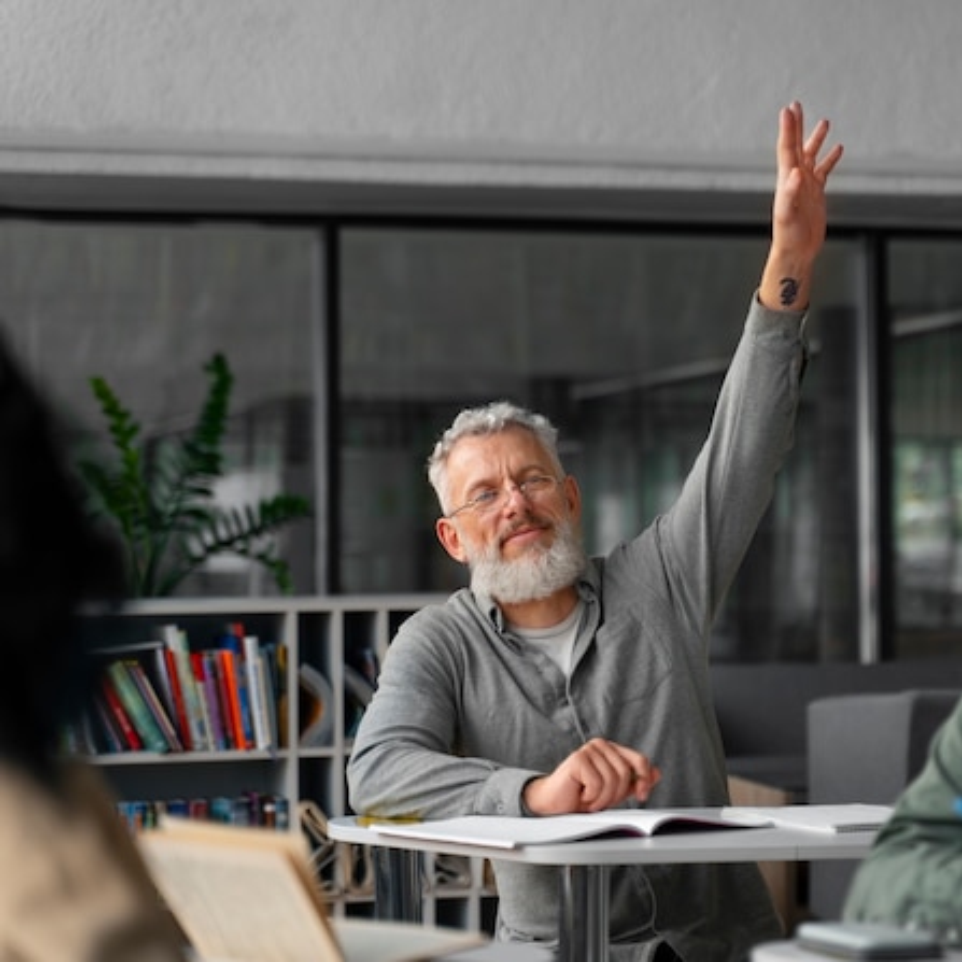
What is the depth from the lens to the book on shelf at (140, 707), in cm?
640.2
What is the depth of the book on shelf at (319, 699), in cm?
659.4
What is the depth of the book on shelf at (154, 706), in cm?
641.0
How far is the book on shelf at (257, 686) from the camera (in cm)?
648.0
